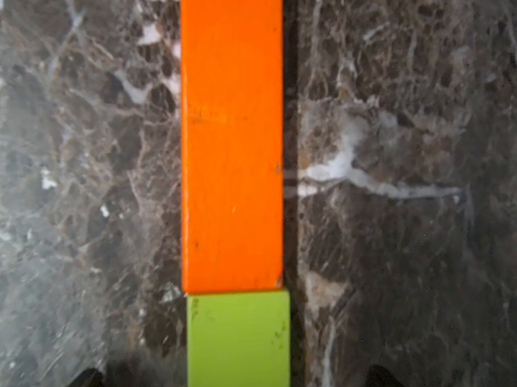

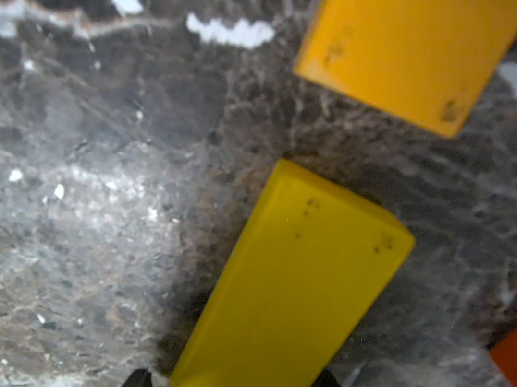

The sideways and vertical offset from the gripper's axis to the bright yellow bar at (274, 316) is one centimetre right and three centimetres up.
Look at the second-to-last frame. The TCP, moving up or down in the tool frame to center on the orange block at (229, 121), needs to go seven centimetres up.
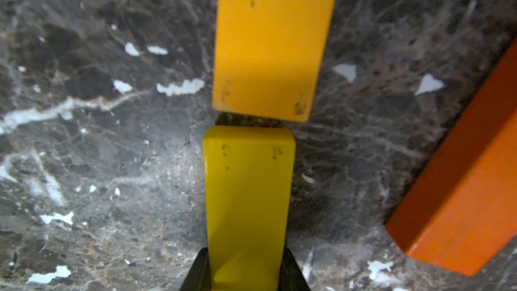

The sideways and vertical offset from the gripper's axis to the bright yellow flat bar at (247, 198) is zero centimetres right and four centimetres up.
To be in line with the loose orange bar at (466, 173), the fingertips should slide seven centimetres right.
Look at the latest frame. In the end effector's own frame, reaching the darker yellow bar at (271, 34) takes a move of one centimetre right, nine centimetres up and zero centimetres back.
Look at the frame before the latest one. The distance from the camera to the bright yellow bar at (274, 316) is seven centimetres.
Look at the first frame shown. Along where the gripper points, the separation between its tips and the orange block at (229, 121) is three centimetres.
